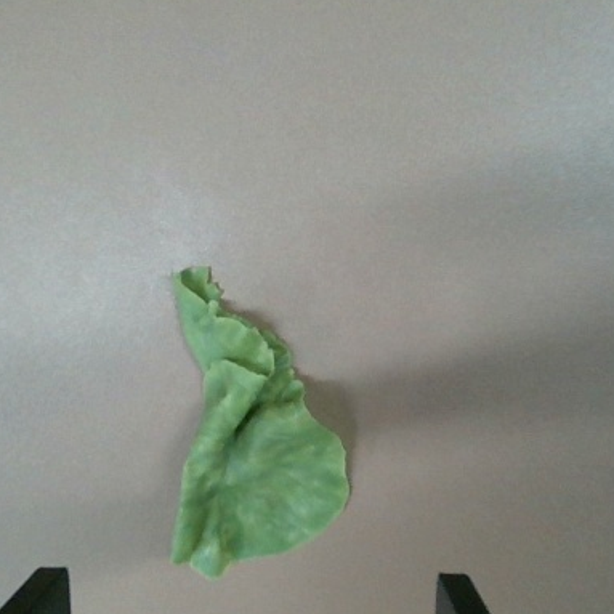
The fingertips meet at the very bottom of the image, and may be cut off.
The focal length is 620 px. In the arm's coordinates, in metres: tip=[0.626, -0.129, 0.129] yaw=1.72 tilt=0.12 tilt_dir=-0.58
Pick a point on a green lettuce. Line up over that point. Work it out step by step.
Green lettuce: at (265, 486)
Where the gripper would land: (292, 456)
Gap right in the picture ≈ -0.014 m
Gap up in the picture ≈ -0.017 m
Picture right, in the arm's axes = (cos(yaw), sin(yaw)) = (cos(1.72), sin(1.72)) = (-0.149, 0.989)
Picture up, in the arm's axes = (-sin(yaw), cos(yaw)) = (-0.989, -0.149)
Move = gap right × picture right + gap up × picture up = -0.014 × (-0.149, 0.989) + (-0.017) × (-0.989, -0.149) = (0.019, -0.011) m
Target = tip + move = (0.626, -0.129) + (0.019, -0.011) = (0.645, -0.140) m
Distance to move = √(0.019² + (-0.011)²) = 0.022 m
Lined up to begin with (within 0.02 m)? 0.022 ≥ 0.02, so no
